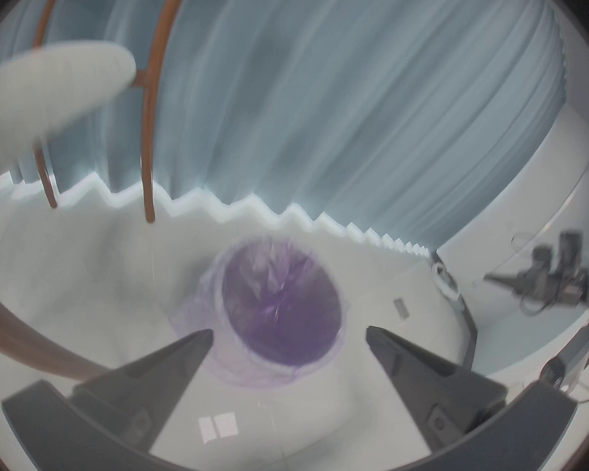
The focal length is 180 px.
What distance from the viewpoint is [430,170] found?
0.760 metres

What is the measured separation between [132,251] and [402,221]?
1372 mm

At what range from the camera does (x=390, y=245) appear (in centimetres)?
129.0

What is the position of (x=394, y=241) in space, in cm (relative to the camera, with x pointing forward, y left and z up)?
(130.7, -78.3, -4.0)

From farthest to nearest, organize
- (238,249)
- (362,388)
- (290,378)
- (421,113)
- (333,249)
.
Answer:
(333,249)
(421,113)
(362,388)
(238,249)
(290,378)

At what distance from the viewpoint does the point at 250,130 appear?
430mm

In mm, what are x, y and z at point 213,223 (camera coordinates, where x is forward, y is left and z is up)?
(585, 277, 44)

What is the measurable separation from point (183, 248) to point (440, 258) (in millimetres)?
2381

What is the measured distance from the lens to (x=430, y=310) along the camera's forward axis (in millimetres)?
1016

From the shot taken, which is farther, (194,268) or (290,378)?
(194,268)

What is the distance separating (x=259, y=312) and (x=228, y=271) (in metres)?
0.121

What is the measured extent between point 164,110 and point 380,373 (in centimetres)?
107.7

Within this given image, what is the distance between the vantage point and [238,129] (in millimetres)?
446

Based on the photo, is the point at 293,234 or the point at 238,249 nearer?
the point at 238,249

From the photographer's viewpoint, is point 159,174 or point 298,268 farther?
point 159,174

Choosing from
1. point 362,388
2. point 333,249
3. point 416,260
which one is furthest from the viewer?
point 416,260

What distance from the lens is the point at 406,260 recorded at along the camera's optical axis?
1.291 metres

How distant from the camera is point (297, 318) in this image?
0.310m

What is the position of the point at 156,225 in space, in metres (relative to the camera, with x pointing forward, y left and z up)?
(0.460, 0.418, 0.034)

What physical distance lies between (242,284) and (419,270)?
1572mm

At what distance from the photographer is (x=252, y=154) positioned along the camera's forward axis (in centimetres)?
48.9

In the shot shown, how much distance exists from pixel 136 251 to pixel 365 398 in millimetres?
815

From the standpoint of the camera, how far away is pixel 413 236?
131.8cm
